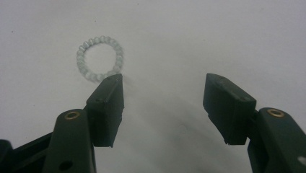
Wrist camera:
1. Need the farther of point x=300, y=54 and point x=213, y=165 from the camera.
point x=300, y=54
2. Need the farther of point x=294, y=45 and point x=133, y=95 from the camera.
point x=294, y=45
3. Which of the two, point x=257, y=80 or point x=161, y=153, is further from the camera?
point x=257, y=80
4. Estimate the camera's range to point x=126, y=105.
approx. 12.6 centimeters
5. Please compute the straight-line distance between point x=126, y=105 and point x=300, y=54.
approx. 16.6 centimeters
